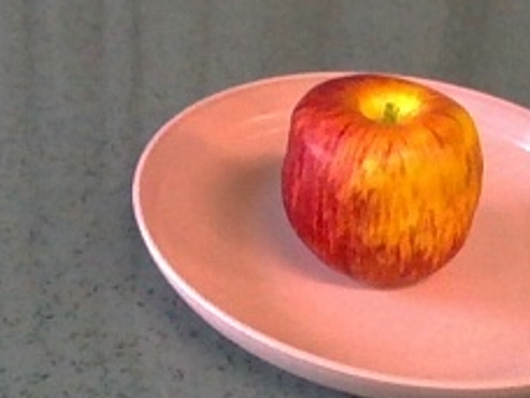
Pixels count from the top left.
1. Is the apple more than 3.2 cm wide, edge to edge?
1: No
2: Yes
2: Yes
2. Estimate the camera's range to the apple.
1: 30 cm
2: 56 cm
1: 30 cm
